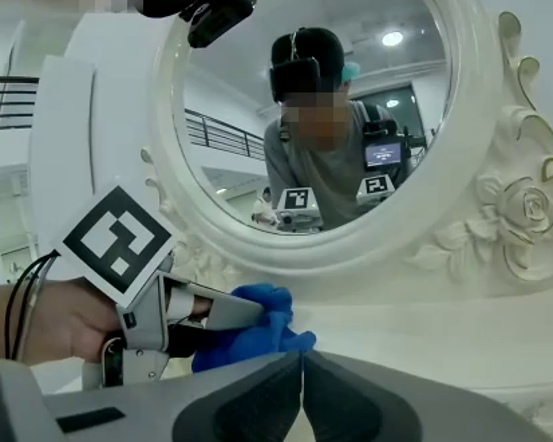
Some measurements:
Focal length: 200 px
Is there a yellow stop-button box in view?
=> no
